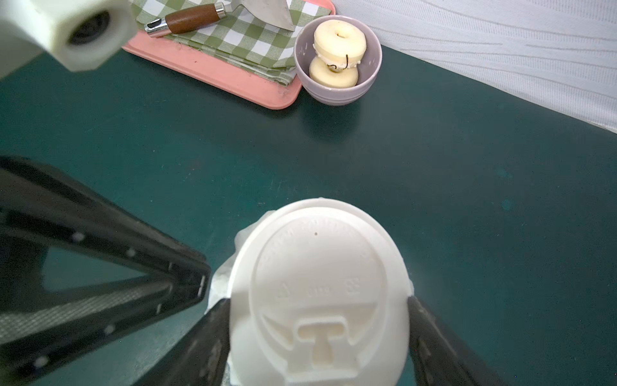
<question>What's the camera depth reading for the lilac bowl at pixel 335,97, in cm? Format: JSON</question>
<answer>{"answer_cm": 29}</answer>
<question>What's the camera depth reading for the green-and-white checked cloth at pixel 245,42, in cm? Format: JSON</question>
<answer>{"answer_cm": 36}</answer>
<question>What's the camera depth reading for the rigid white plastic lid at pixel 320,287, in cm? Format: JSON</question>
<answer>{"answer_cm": 9}</answer>
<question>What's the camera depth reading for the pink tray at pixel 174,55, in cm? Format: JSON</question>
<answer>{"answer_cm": 35}</answer>
